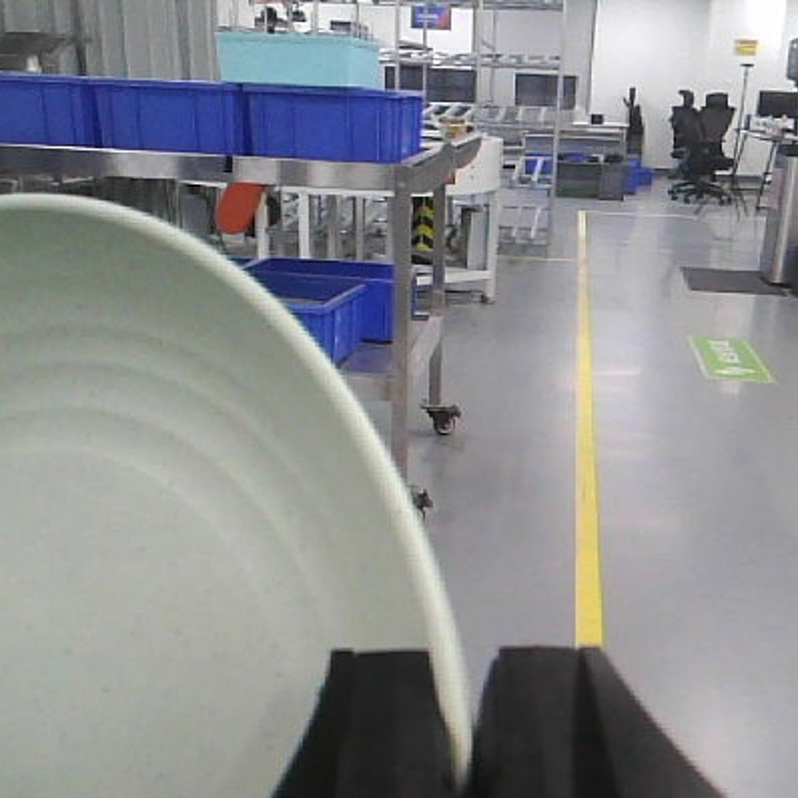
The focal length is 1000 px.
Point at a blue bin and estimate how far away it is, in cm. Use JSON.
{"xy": [143, 115], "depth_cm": 166.0}
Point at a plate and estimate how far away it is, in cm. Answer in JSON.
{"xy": [117, 502], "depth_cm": 16.6}
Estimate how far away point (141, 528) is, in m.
0.165
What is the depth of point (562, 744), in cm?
9.4
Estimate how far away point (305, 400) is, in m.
0.144
